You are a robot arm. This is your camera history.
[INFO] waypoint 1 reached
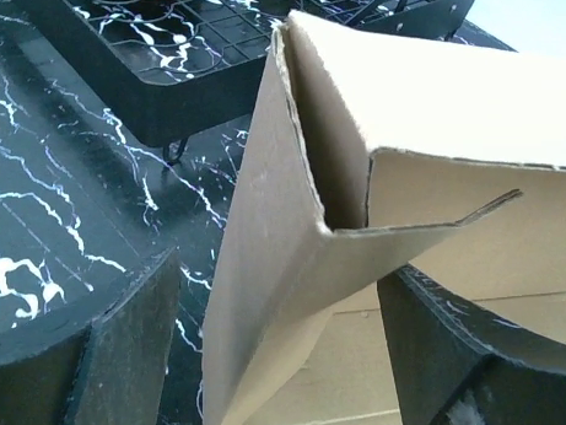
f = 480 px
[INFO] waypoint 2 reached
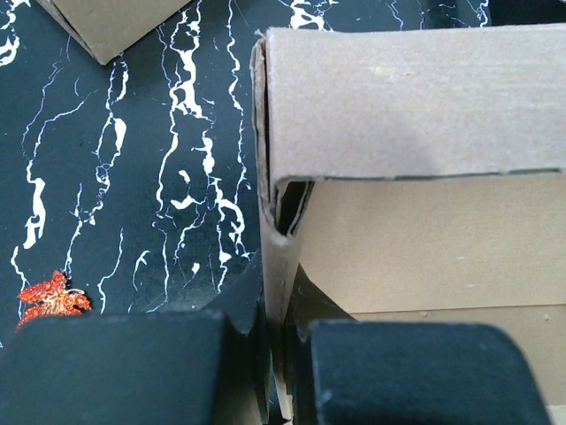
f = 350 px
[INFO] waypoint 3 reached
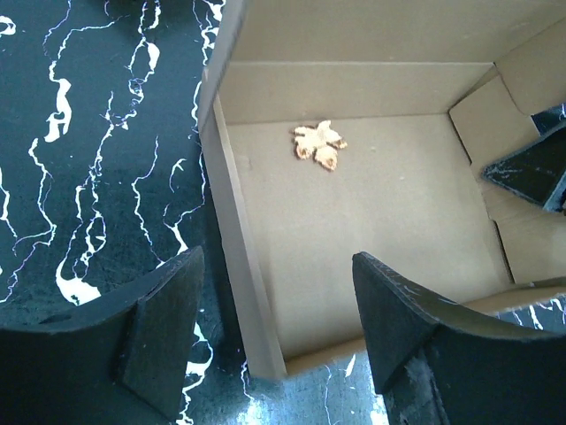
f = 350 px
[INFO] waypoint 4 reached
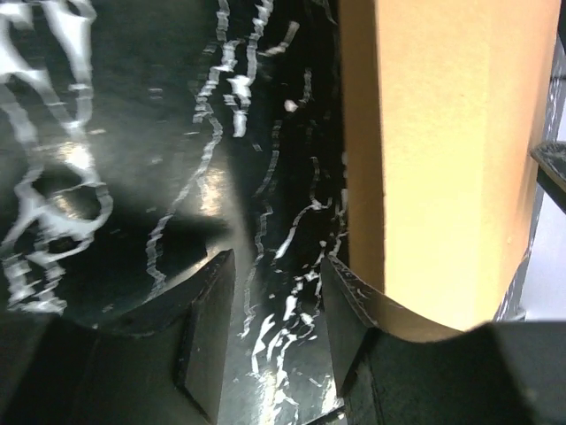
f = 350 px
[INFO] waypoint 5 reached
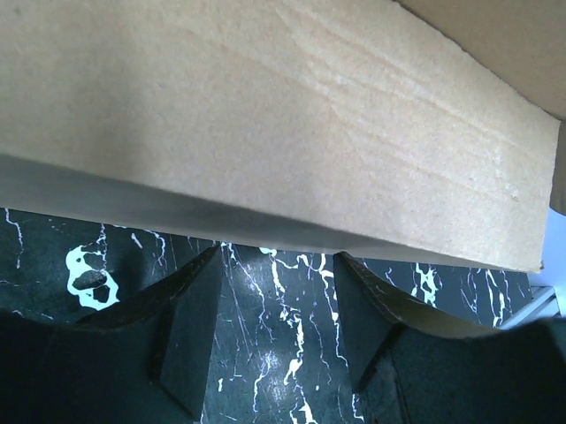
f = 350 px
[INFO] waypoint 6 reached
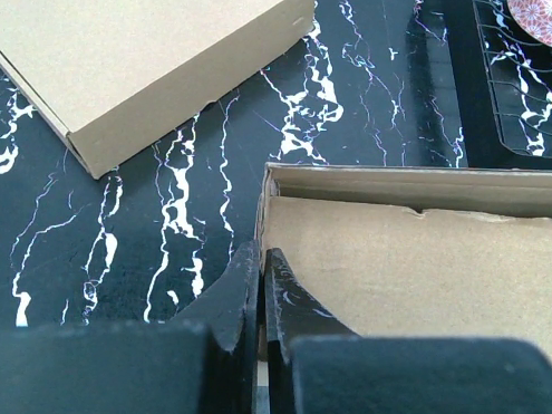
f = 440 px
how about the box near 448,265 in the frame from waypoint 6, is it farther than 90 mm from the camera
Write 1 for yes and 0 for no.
1
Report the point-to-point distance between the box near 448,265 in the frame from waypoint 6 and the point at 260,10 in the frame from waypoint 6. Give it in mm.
290
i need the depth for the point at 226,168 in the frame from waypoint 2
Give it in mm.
254
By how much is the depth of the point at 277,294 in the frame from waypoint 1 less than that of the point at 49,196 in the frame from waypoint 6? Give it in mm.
240
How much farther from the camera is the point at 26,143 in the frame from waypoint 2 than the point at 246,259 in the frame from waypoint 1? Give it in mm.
120
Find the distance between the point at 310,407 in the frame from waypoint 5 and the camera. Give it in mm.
274
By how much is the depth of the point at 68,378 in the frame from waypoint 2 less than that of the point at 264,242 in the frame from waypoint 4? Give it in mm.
147
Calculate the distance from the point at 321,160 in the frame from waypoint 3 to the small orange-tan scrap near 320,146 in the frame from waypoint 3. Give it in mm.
11
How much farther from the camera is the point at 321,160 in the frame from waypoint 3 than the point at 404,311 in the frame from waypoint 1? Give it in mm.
161
